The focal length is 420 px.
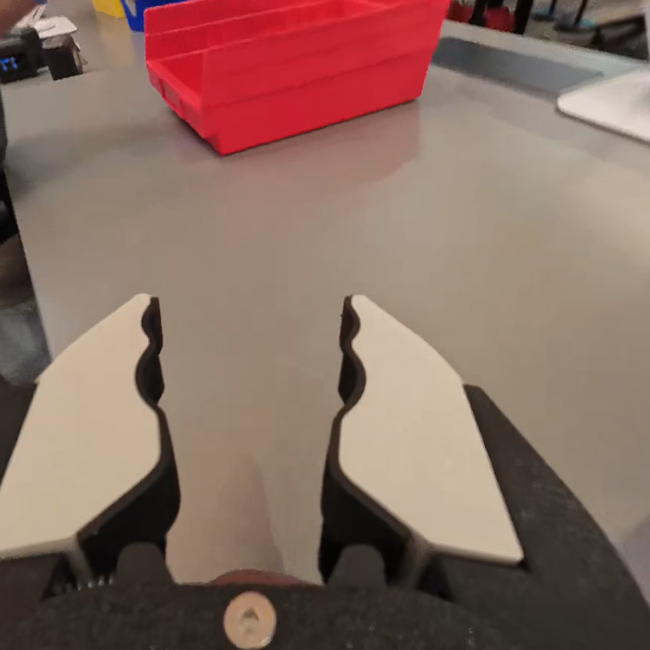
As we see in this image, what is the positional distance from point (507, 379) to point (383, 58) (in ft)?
1.243

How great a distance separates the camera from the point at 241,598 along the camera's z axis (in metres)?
0.050

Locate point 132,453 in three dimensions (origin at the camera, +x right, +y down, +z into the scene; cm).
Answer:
(-3.5, 2.3, 6.9)

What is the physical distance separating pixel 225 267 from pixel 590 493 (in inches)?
10.00

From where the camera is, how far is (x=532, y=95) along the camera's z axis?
0.548 m

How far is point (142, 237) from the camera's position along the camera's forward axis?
13.37 inches

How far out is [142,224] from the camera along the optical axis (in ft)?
1.156

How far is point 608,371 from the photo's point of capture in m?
0.266

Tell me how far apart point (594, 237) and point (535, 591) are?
35.2 cm

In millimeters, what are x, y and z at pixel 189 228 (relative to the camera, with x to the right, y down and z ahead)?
(-121, -83, 350)

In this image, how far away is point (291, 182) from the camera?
40.6 centimetres

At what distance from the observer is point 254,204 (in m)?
0.379

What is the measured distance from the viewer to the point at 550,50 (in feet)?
2.173

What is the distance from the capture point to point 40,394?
0.077 meters

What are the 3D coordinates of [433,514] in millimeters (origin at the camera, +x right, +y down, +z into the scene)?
(16, 29, 69)
